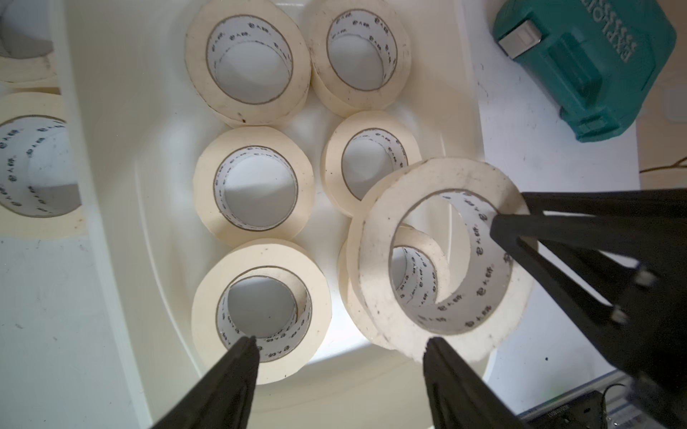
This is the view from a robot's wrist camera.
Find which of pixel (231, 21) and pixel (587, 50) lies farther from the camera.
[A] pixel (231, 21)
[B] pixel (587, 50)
[B]
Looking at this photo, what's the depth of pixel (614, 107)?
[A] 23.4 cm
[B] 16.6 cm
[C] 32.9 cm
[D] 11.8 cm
[C]
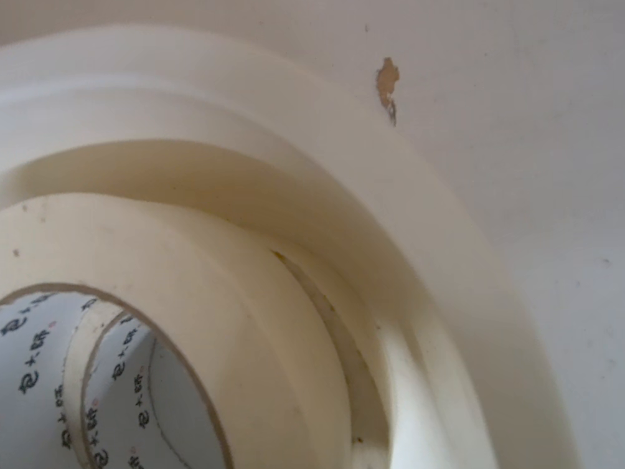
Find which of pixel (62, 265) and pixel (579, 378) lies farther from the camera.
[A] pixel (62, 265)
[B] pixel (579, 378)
[B]
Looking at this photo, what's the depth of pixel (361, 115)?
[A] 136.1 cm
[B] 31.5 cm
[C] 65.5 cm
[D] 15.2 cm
[D]
